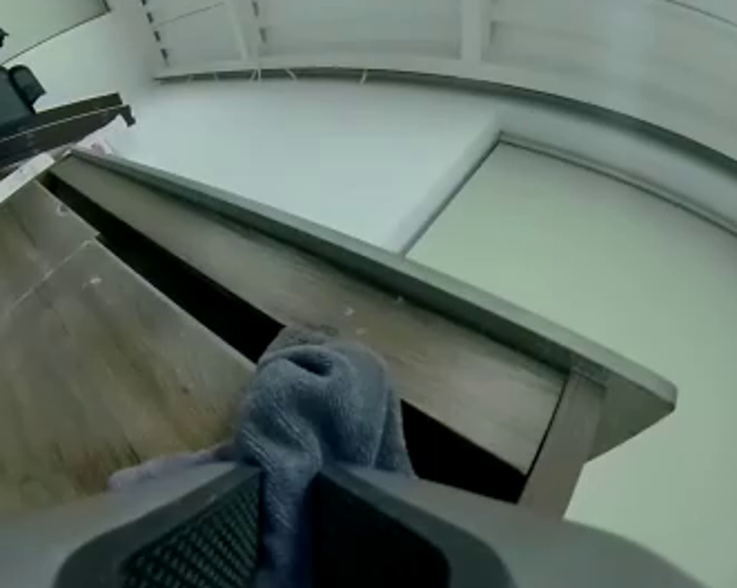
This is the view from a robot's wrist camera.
Relative to the camera, the door at <21, 388> sits at a depth of 13.9 centimetres.
The depth at the cloth at <312, 410> is 10.0 centimetres.
When pixel <482, 206> and pixel <161, 506> are compared by distance to the camera, the closer is pixel <161, 506>.
Pixel <513, 174> appears at a camera distance of 149.0 centimetres.
Taking depth into account, the door at <21, 388> and the cloth at <312, 410> are 20.8 centimetres apart.
